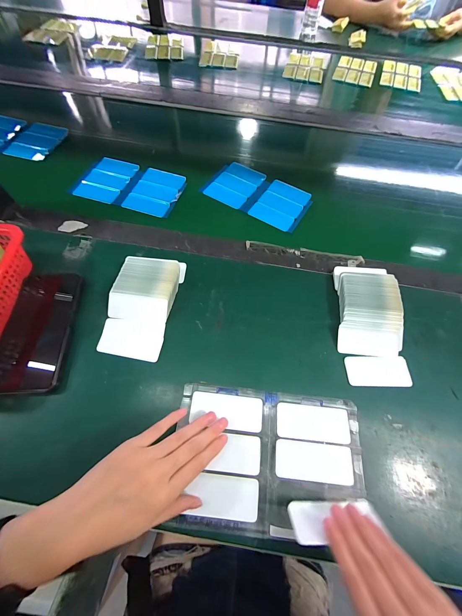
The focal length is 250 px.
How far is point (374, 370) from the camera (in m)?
0.33
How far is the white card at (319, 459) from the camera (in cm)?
27.5
